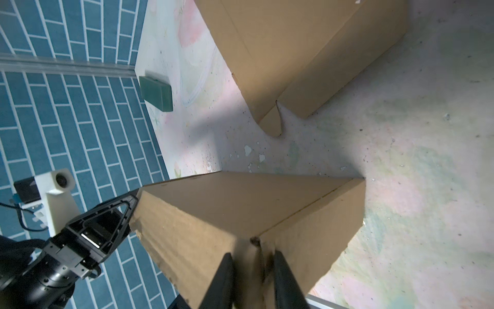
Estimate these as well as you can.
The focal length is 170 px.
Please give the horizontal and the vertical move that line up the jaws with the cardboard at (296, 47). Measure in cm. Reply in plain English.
Slide 6 centimeters to the right and 11 centimeters up.
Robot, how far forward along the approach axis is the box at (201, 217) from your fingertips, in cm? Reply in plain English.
3 centimeters forward.
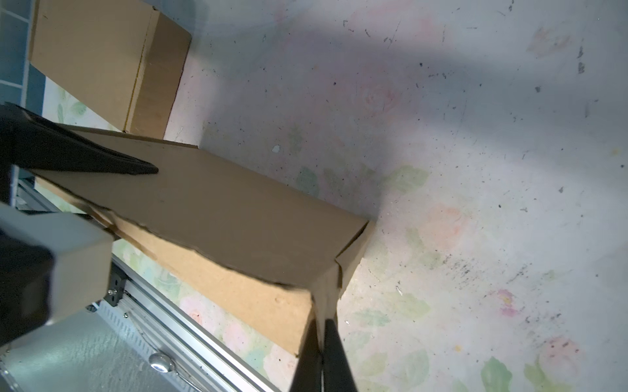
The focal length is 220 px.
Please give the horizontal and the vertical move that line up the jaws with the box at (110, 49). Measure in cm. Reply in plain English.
Slide 29 centimeters to the left and 13 centimeters up.
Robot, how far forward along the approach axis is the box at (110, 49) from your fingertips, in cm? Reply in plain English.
31 centimeters forward.
